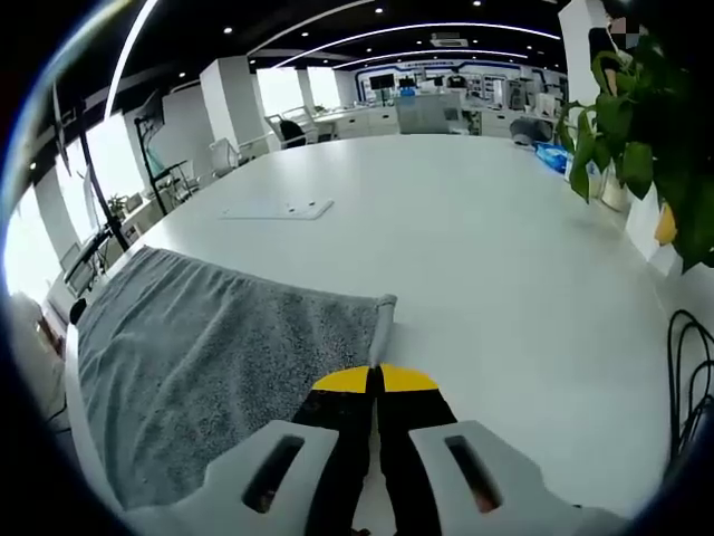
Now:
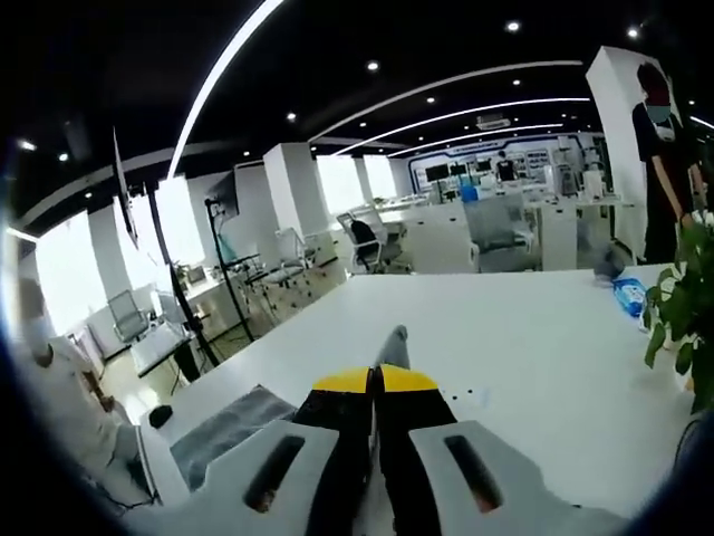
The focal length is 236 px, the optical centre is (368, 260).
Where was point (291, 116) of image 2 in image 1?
[228, 30]
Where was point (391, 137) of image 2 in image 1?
[336, 48]
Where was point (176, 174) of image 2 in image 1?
[113, 112]
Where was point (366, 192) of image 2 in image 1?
[308, 102]
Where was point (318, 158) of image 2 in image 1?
[258, 71]
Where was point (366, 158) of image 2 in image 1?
[310, 69]
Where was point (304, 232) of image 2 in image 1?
[238, 142]
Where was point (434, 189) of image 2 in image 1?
[377, 97]
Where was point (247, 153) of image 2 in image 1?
[183, 74]
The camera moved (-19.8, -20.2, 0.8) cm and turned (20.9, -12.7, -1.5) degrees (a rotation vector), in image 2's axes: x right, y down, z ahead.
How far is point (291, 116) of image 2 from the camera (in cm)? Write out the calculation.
Same point in image 1: (228, 30)
Lens distortion: too large to triangulate
Depth ≈ 333.9 cm
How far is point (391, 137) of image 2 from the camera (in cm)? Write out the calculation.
Same point in image 1: (336, 48)
Lens distortion: too large to triangulate
Depth ≈ 542.8 cm
